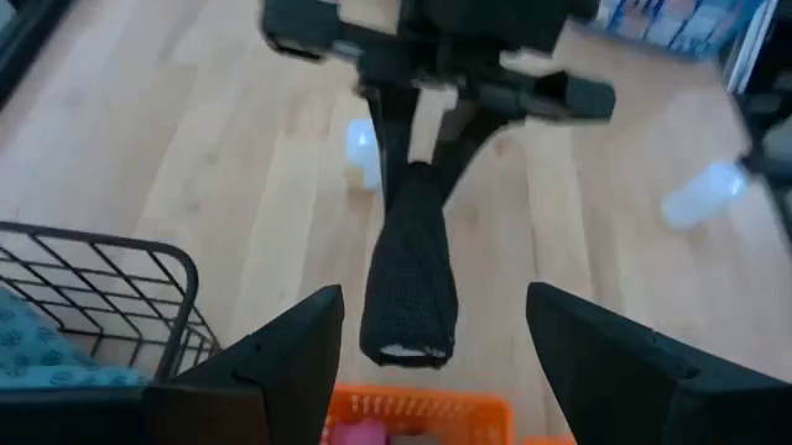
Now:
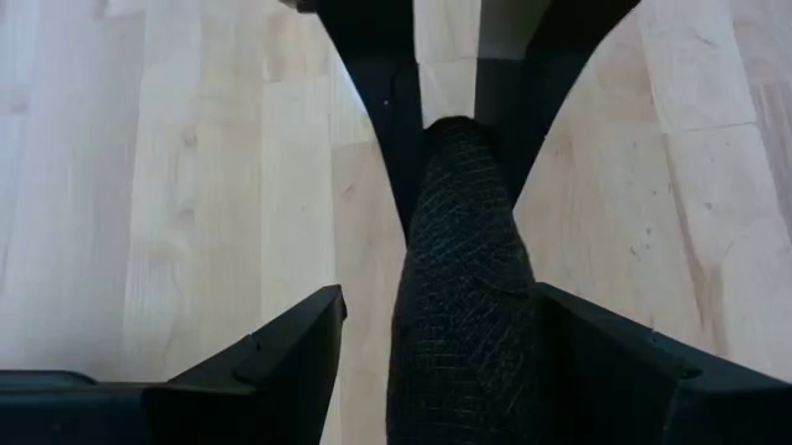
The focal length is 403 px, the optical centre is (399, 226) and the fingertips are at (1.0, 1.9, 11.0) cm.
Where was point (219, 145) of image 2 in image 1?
[233, 168]
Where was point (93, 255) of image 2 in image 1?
[103, 221]
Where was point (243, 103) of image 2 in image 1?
[259, 144]
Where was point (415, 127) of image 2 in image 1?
[403, 159]
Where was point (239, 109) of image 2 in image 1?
[256, 147]
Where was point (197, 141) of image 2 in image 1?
[217, 162]
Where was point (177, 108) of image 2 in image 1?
[207, 136]
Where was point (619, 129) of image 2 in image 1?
[508, 214]
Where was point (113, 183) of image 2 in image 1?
[137, 174]
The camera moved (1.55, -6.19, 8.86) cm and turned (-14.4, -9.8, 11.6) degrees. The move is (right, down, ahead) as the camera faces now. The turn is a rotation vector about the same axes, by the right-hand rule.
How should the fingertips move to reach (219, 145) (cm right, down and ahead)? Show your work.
In image 1: (233, 168)
Lens distortion: small
With the camera's turn undone = (233, 168) rotated by (14.4, 9.8, -11.6) degrees = (283, 94)
Parallax in x = 283 - 219 = 64 px
Pixels from centre = 283 - 399 = -116 px
Depth = (focal length × move right - pixels from centre × move ahead) / parallax = (403 × 1.55 - (-116) × 8.86) / 64 = (624.65 - (-1027.76)) / 64 = 1652.41 / 64 = 25.8 cm
Right of the camera ≈ -11.7 cm
Down from the camera ≈ -5.3 cm
From the fingertips = (right, down, depth) - fingertips = (-11.7, -5.3, 25.8) - (1.0, 1.9, 11.0) = (-12.7, -7.2, 14.8) cm
Between the fingers? no
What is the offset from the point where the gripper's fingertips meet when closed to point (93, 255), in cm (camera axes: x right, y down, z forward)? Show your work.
In image 1: (103, 221)
Lens distortion: small
With the camera's turn undone = (103, 221) rotated by (14.4, 9.8, -11.6) degrees = (189, 173)
Parallax in x = 189 - 93 = 96 px
Pixels from centre = 189 - 399 = -210 px
Depth = (focal length × move right - pixels from centre × move ahead) / parallax = (403 × 1.55 - (-210) × 8.86) / 96 = (624.65 - (-1860.6)) / 96 = 2485.25 / 96 = 25.9 cm
Right of the camera ≈ -20.0 cm
Down from the camera ≈ 1.8 cm
From the fingertips = (right, down, depth) - fingertips = (-20.0, 1.8, 25.9) - (1.0, 1.9, 11.0) = (-21.0, -0.1, 14.9) cm
Between the fingers? no
